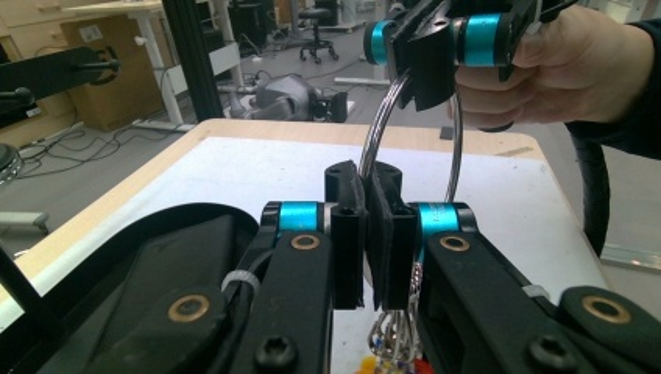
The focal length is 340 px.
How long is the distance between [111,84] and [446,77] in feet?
8.329

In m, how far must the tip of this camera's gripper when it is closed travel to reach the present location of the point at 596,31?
0.165

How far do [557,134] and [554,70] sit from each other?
207.6cm

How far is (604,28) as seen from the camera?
0.176 m

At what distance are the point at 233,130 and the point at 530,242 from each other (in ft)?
1.635

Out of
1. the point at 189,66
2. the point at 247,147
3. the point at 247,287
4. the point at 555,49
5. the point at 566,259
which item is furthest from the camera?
the point at 189,66

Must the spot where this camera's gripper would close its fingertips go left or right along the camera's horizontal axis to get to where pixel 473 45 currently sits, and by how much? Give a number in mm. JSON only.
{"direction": "right", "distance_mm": 33}

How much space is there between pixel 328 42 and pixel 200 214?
337.5 centimetres

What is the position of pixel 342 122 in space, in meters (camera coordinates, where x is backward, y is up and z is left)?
(-1.922, 0.366, -0.065)

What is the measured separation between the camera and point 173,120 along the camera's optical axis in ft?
6.847

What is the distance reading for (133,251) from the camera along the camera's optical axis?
33.2 cm

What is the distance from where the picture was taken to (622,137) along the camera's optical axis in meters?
0.226

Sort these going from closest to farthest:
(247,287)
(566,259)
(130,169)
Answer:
(247,287) → (566,259) → (130,169)

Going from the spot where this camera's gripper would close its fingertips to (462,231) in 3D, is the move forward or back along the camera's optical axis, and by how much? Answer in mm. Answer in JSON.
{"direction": "back", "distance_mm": 29}

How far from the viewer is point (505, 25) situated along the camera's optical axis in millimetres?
98

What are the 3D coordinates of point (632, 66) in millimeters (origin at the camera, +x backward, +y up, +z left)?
(-193, 69, -173)

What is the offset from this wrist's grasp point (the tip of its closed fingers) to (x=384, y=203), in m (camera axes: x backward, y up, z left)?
(0.023, 0.003, -0.005)

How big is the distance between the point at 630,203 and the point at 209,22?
2.686 metres

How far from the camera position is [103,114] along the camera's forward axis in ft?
6.991

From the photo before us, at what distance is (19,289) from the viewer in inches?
9.13

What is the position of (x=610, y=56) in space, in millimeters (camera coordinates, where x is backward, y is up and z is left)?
(-183, 71, -152)

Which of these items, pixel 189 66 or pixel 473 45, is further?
pixel 189 66

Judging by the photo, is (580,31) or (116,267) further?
(116,267)

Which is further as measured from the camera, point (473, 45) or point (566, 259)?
point (566, 259)

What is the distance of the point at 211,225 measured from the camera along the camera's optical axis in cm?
32.1

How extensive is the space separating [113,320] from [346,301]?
10.46 inches

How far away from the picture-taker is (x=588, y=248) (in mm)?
309
